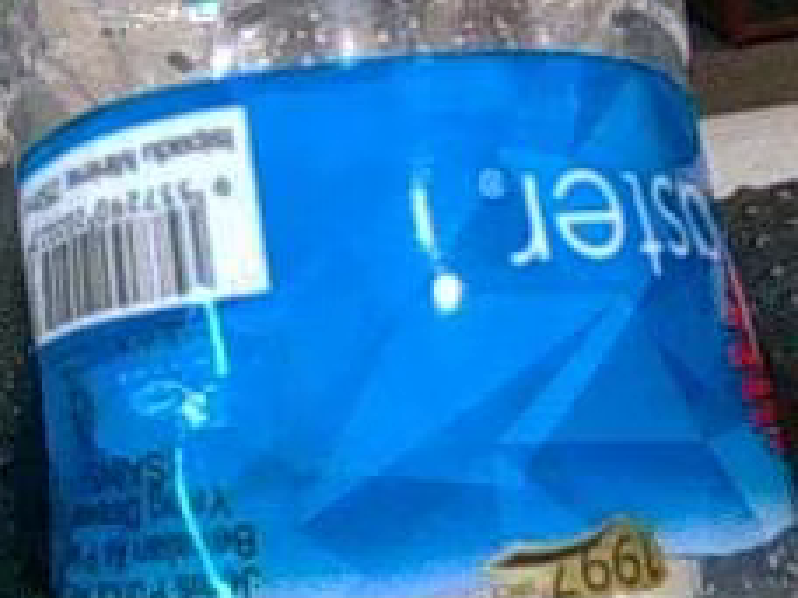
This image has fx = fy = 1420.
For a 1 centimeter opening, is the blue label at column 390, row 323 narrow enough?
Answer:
nope
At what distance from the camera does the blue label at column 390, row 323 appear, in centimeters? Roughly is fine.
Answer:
7 centimeters
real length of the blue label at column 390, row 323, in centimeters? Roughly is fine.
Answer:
4 centimeters
